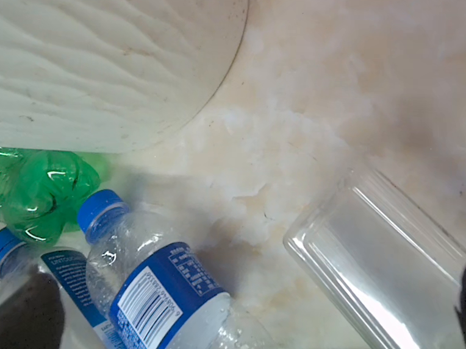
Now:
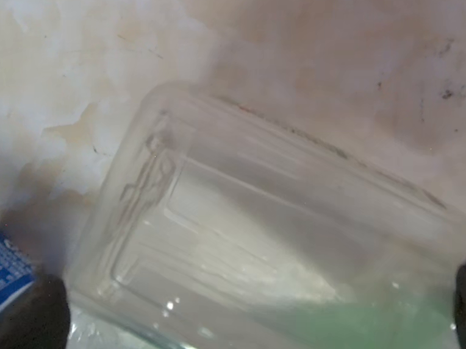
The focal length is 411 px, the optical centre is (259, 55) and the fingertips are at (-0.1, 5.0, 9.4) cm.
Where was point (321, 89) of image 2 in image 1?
[421, 191]
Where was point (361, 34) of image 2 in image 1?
[448, 158]
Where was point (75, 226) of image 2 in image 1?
[244, 267]
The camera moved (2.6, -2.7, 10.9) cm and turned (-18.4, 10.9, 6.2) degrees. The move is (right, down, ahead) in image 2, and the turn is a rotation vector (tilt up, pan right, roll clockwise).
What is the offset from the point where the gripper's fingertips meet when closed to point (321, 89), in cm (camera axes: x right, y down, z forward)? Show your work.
In image 1: (421, 191)
Lens distortion: small, but non-square pixels can throw off triangulation
Depth by eye ≈ 15.2 cm
Right of the camera = (x - centre x) × depth / focal length = (321 - 259) × 15.2 / 411 = 2.3 cm
Down from the camera = (y - centre y) × depth / focal length = (89 - 55) × 15.2 / 411 = 1.3 cm
From the fingertips = (right, down, depth) - fingertips = (2.3, 1.3, 15.2) - (-0.1, 5.0, 9.4) = (2.4, -3.7, 5.8) cm
Is that point where the fingertips would close? no
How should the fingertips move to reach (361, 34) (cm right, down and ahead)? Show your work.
In image 1: (448, 158)
Lens distortion: small, but non-square pixels can throw off triangulation
Depth by eye ≈ 14.8 cm
Right of the camera = (x - centre x) × depth / focal length = (361 - 259) × 14.8 / 411 = 3.7 cm
Down from the camera = (y - centre y) × depth / focal length = (34 - 55) × 14.8 / 411 = -0.8 cm
From the fingertips = (right, down, depth) - fingertips = (3.7, -0.8, 14.8) - (-0.1, 5.0, 9.4) = (3.8, -5.8, 5.4) cm
Is that point where the fingertips would close? no
